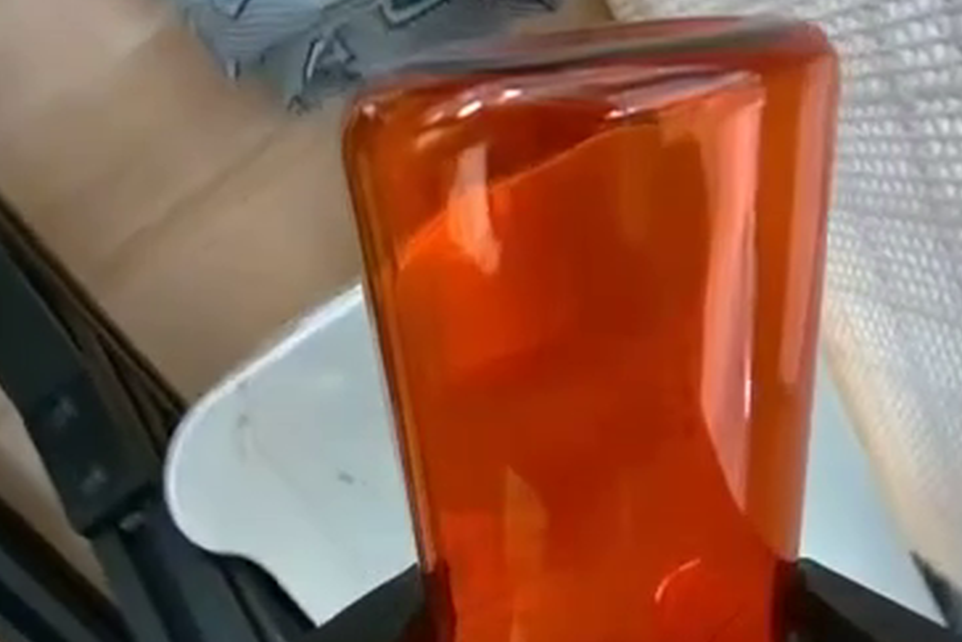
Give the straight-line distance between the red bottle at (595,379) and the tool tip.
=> 4.0 cm
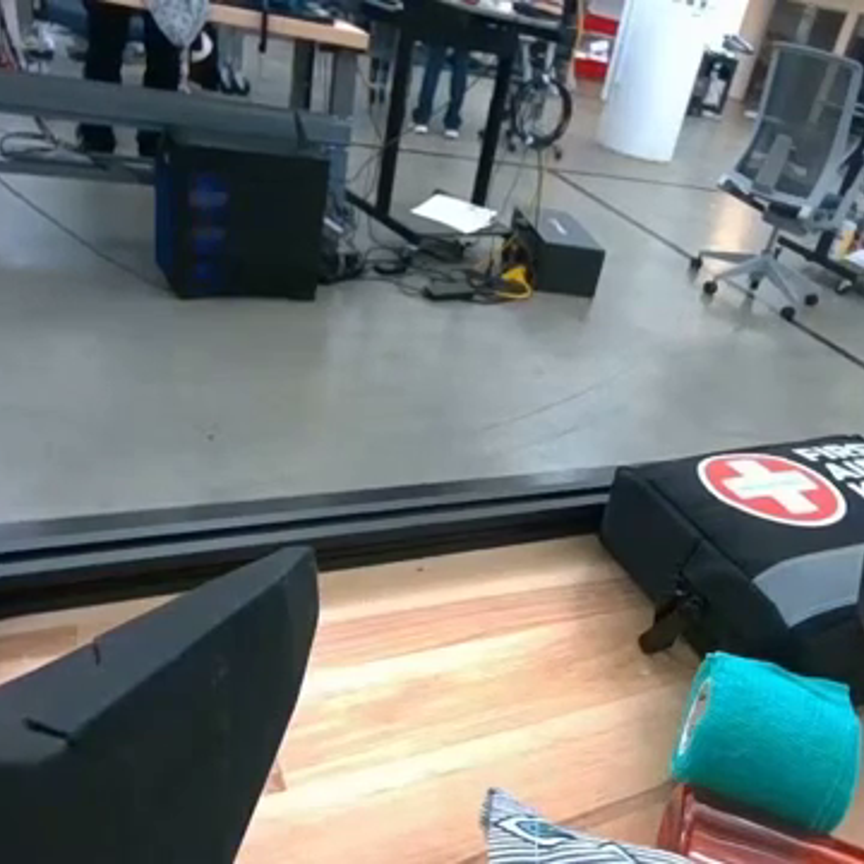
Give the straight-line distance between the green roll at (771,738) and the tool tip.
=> 17.7 cm
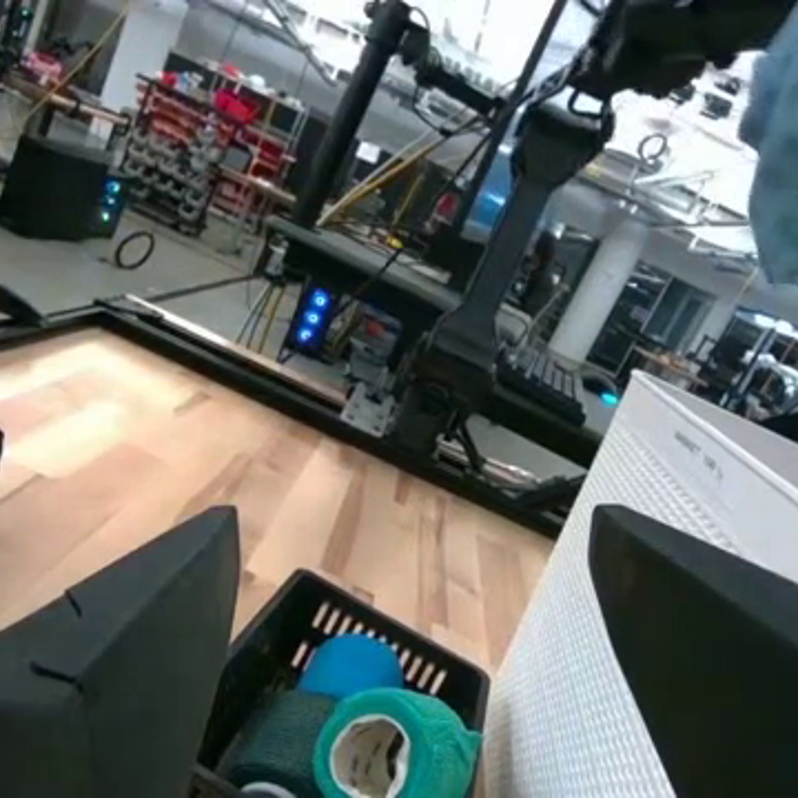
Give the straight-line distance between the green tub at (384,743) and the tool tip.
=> 19.0 cm
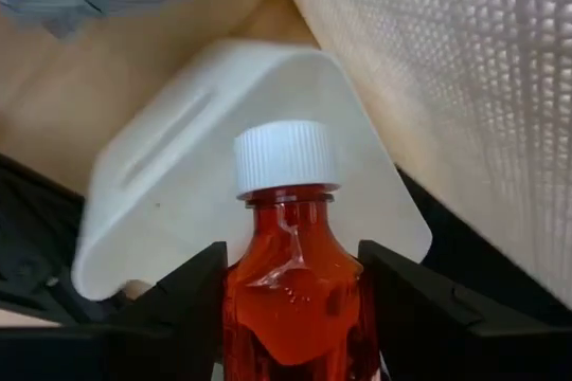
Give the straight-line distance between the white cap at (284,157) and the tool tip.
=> 3.7 cm
